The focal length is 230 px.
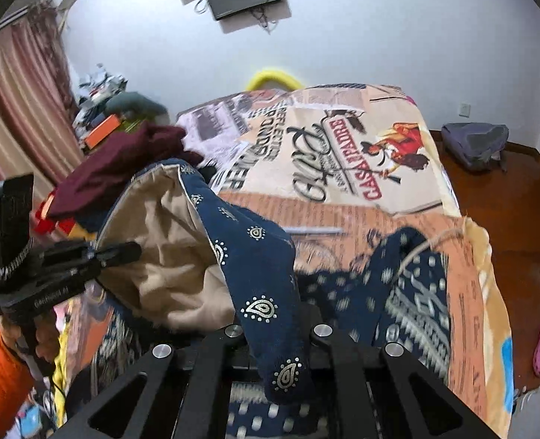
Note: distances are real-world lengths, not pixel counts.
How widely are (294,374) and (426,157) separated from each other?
0.513 metres

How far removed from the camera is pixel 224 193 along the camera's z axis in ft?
1.287

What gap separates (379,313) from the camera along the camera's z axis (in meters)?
0.166

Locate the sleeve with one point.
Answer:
[0, 385]

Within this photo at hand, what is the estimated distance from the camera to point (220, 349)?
0.071 metres

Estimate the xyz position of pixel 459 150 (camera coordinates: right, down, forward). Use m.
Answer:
(1.017, -0.386, 0.881)

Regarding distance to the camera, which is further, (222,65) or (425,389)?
(222,65)

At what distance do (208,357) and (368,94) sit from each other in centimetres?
67.2

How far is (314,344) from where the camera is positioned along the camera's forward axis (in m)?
0.078

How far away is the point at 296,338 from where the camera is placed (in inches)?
2.93

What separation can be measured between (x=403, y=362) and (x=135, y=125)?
1842mm

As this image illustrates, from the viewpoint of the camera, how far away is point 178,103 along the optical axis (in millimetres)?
1436

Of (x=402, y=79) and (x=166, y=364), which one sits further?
(x=402, y=79)

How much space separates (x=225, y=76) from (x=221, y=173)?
1.153 m

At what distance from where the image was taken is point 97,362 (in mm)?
219

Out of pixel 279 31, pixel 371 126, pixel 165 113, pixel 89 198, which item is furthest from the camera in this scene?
pixel 165 113

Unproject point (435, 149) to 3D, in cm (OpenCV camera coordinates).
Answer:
(39.6, -17.4, 43.0)

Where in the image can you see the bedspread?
[355,139]

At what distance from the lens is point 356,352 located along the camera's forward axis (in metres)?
0.065
